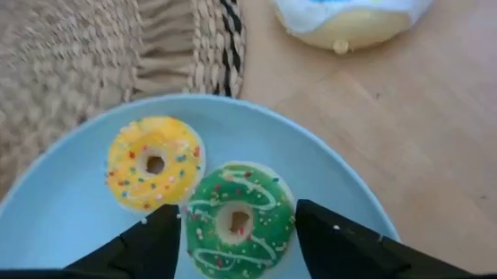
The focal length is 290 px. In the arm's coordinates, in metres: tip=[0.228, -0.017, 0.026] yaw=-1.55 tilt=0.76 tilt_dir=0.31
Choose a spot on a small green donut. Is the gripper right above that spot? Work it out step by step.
Small green donut: at (236, 221)
Going straight down, the gripper lands at: (241, 214)
Error right in the image ≈ -0.002 m
Error up in the image ≈ -0.002 m
Image right, in the arm's axes = (cos(yaw), sin(yaw)) = (cos(-1.55), sin(-1.55)) = (0.021, -1.000)
Image up, in the arm's axes = (-sin(yaw), cos(yaw)) = (1.000, 0.021)
Move = error right × image right + error up × image up = -0.002 × (0.021, -1.000) + (-0.002) × (1.000, 0.021) = (-0.002, 0.002) m
Goal = tip + move = (0.228, -0.017) + (-0.002, 0.002) = (0.226, -0.015) m
Length of the move = √((-0.002)² + 0.002²) = 0.003 m
Lined up (within 0.02 m)? 0.003 < 0.02, so yes
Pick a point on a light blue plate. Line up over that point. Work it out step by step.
Light blue plate: at (57, 222)
Going straight down, the gripper lands at: (241, 214)
Error right in the image ≈ -0.093 m
Error up in the image ≈ 0.003 m
Image right, in the arm's axes = (cos(yaw), sin(yaw)) = (cos(-1.55), sin(-1.55)) = (0.021, -1.000)
Image up, in the arm's axes = (-sin(yaw), cos(yaw)) = (1.000, 0.021)
Move = error right × image right + error up × image up = -0.093 × (0.021, -1.000) + 0.003 × (1.000, 0.021) = (0.001, 0.093) m
Goal = tip + move = (0.228, -0.017) + (0.001, 0.093) = (0.229, 0.076) m
Length of the move = √(0.001² + 0.093²) = 0.093 m
Lined up before the move (within 0.02 m)? 0.093 ≥ 0.02, so no
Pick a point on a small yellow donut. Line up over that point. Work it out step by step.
Small yellow donut: at (154, 164)
Going straight down, the gripper lands at: (241, 214)
Error right in the image ≈ -0.039 m
Error up in the image ≈ 0.025 m
Image right, in the arm's axes = (cos(yaw), sin(yaw)) = (cos(-1.55), sin(-1.55)) = (0.021, -1.000)
Image up, in the arm's axes = (-sin(yaw), cos(yaw)) = (1.000, 0.021)
Move = error right × image right + error up × image up = -0.039 × (0.021, -1.000) + 0.025 × (1.000, 0.021) = (0.024, 0.040) m
Goal = tip + move = (0.228, -0.017) + (0.024, 0.040) = (0.252, 0.023) m
Length of the move = √(0.024² + 0.040²) = 0.047 m
Lined up before the move (within 0.02 m)? 0.047 ≥ 0.02, so no
